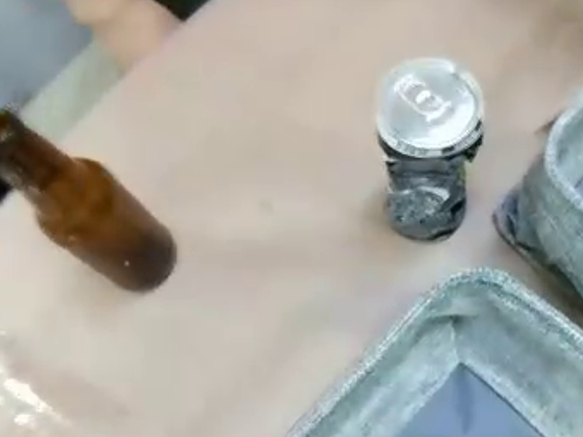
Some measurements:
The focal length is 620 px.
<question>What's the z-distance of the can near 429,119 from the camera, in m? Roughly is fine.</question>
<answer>0.30 metres</answer>
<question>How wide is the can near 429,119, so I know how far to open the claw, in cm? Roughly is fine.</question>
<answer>5 centimetres</answer>
